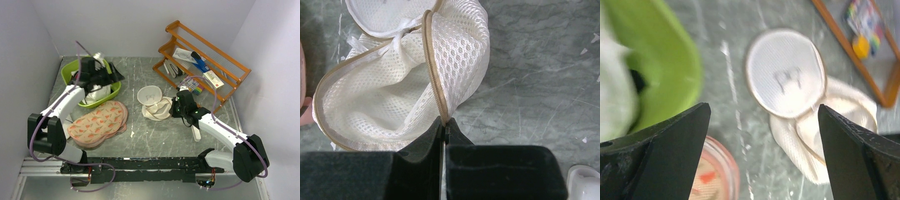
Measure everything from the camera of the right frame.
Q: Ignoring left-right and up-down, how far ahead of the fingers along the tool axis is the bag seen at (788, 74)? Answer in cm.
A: 18.2 cm
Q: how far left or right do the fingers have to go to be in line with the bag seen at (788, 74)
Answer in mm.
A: right by 34 mm
